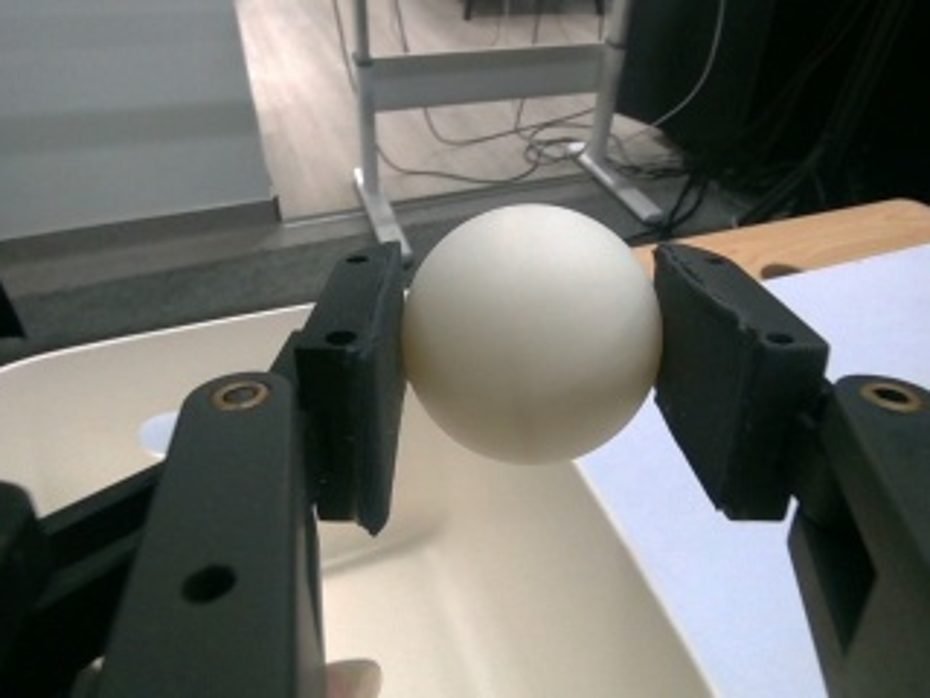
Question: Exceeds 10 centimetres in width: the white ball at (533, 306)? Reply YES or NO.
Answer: NO

